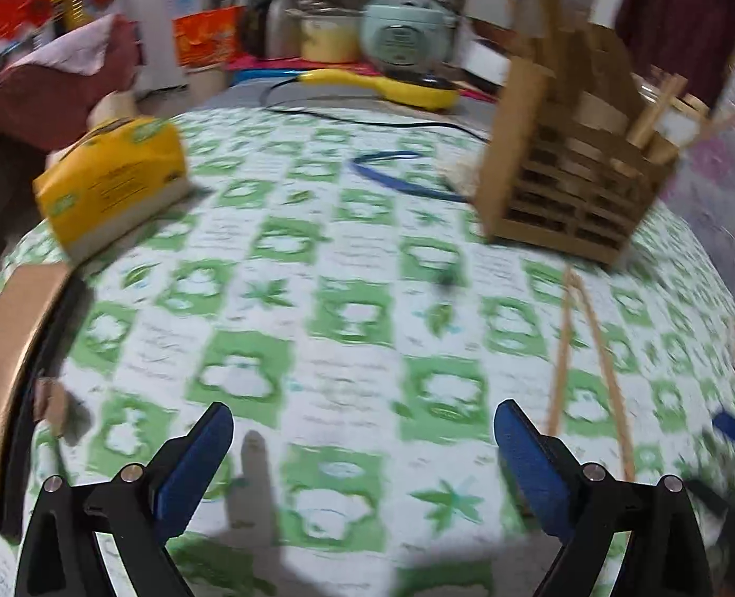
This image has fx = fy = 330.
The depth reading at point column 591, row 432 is 14 centimetres.
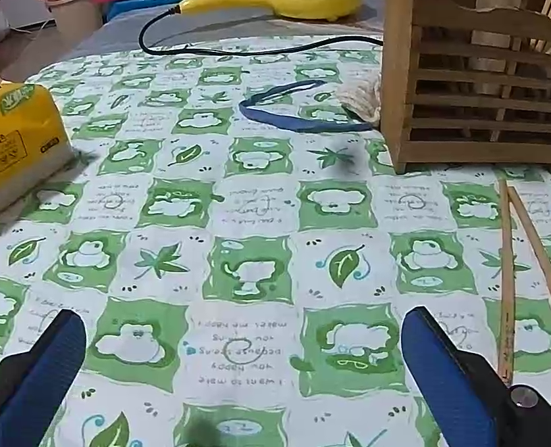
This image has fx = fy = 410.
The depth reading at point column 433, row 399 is 10 centimetres.
